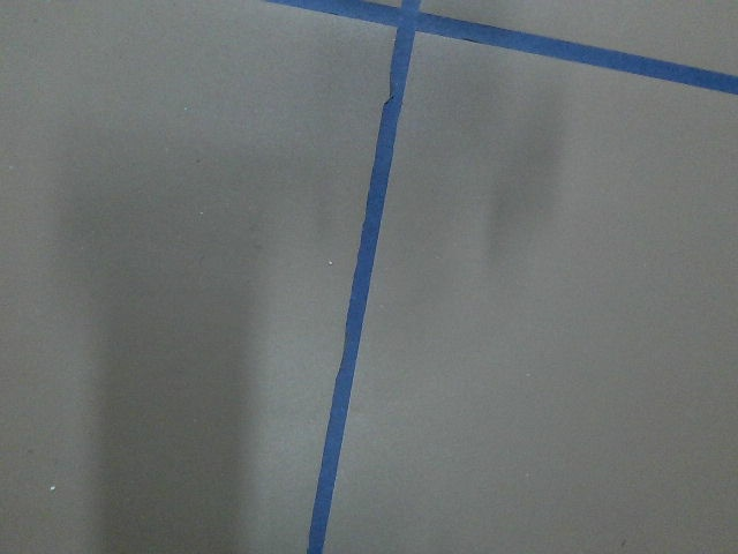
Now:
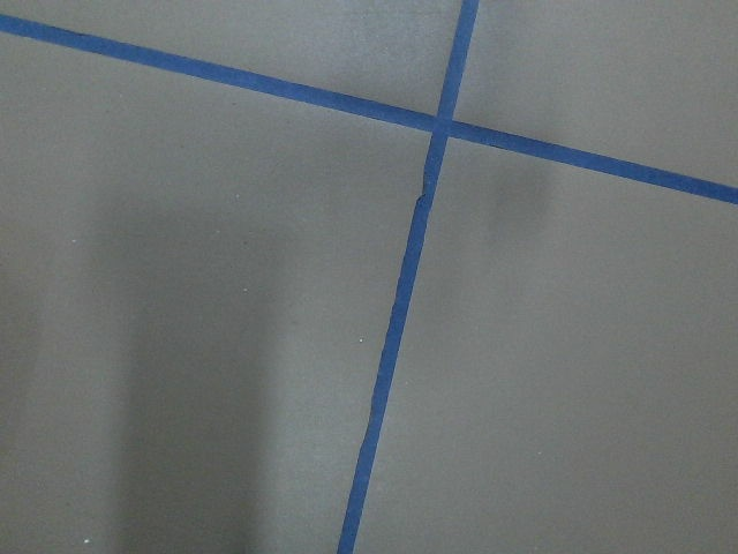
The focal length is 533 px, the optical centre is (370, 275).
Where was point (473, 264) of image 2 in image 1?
[449, 174]
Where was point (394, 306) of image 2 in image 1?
[366, 223]
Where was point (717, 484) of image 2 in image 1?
[717, 398]
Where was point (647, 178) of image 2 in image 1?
[637, 69]
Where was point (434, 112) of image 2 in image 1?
[397, 4]
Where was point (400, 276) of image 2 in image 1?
[370, 190]
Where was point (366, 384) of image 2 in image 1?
[339, 309]
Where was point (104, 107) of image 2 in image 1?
[31, 15]
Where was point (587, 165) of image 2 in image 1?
[571, 57]
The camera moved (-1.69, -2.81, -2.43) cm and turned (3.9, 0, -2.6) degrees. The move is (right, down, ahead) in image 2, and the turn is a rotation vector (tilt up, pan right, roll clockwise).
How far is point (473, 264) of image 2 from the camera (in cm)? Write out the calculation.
Same point in image 1: (449, 174)
Lens distortion: small
Without the rotation = (449, 174) rotated by (-3.9, 0, 2.6) degrees = (452, 215)
Disparity in y = 215 - 264 = -49 px
Pixels from centre = 215 - 275 = -60 px
Depth = (focal length * move down - pixels from centre * move ahead) / disparity = (533 * (-2.81) - (-60) * (-2.43)) / (-49) = (-1497.73 - 145.8) / (-49) = -1643.53 / (-49) = 33.5 cm
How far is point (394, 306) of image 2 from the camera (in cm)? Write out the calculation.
Same point in image 1: (366, 223)
Lens distortion: small
Without the rotation = (366, 223) rotated by (-3.9, 0, 2.6) degrees = (368, 259)
Disparity in y = 259 - 306 = -47 px
Pixels from centre = 259 - 275 = -16 px
Depth = (focal length * move down - pixels from centre * move ahead) / disparity = (533 * (-2.81) - (-16) * (-2.43)) / (-47) = (-1497.73 - 38.88) / (-47) = -1536.61 / (-47) = 32.7 cm
